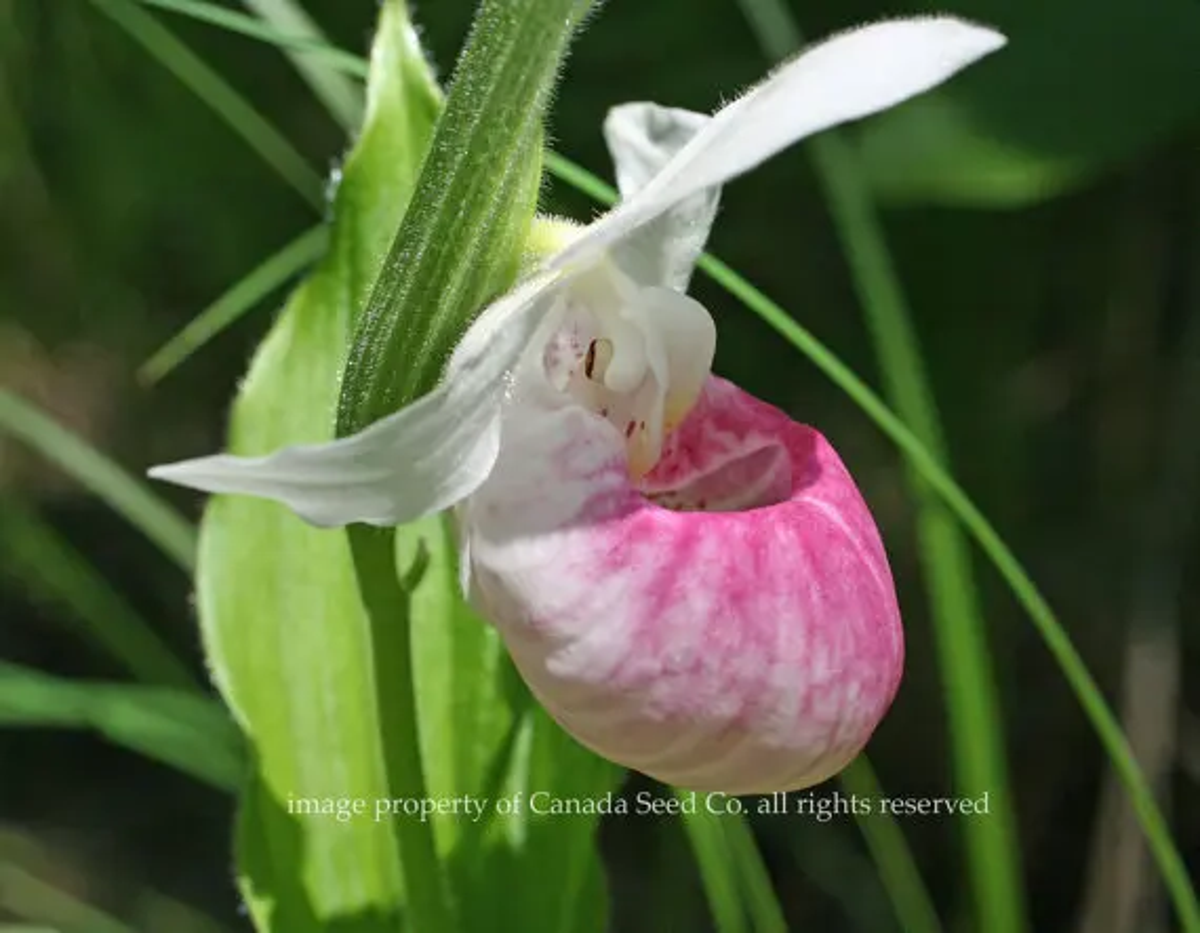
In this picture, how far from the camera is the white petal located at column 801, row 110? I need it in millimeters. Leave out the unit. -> 178
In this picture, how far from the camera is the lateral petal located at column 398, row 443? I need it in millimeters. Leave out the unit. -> 187
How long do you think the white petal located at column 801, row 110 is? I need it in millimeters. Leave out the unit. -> 42
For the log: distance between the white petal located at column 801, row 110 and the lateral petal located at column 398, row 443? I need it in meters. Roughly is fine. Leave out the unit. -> 0.05
